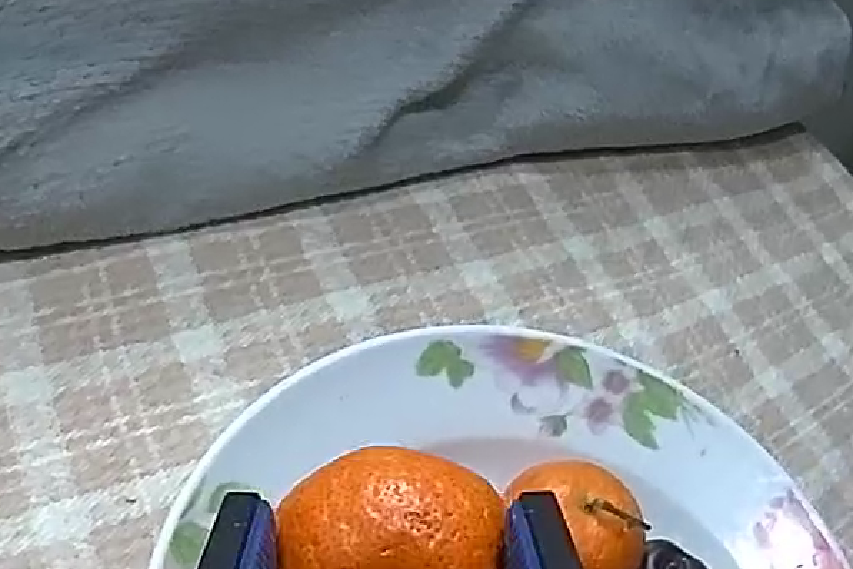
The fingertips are 7.5 cm off the table.
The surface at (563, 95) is 3.0 cm above the table.
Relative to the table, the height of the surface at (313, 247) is 0.0 cm.
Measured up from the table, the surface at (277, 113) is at 3.0 cm.
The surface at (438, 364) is 3.0 cm above the table.
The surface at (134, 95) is 3.8 cm above the table.
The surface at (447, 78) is 3.7 cm above the table.
